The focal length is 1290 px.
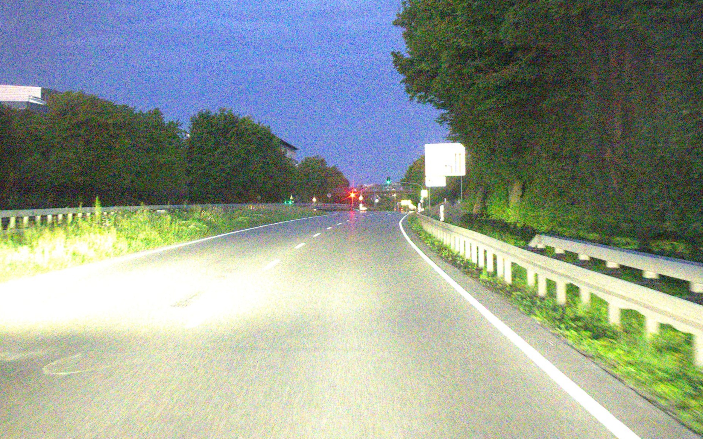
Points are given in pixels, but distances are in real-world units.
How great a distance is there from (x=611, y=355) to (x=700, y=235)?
7.31m

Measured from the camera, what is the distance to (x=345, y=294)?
1952cm

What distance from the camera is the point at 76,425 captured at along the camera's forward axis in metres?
8.36

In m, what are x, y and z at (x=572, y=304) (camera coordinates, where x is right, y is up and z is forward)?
(3.31, -1.26, 19.32)

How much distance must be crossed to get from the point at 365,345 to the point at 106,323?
3561mm

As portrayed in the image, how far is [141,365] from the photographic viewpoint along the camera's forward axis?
11420 mm

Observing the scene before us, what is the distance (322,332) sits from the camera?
1431 cm

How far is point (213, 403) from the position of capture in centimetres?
930

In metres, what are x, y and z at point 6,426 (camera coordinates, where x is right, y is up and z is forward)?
(-2.24, -1.34, 8.37)

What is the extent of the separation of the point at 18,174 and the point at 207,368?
66.7 meters

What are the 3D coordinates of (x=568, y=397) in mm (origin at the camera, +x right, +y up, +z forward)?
(1636, -1329, 9696)

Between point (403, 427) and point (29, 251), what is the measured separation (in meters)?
19.6

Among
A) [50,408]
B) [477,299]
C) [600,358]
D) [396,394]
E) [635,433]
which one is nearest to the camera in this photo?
[635,433]

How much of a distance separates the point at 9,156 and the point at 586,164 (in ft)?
151

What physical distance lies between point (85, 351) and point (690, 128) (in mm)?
10485

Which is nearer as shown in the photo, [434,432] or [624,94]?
[434,432]

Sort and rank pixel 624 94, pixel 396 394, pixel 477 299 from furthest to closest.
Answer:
pixel 624 94 > pixel 477 299 > pixel 396 394

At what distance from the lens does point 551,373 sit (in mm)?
10945

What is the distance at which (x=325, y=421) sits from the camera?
8627 millimetres

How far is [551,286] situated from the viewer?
70.1 feet

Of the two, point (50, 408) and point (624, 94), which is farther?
point (624, 94)

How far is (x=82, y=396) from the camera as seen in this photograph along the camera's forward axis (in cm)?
961

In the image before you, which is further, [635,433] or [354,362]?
[354,362]
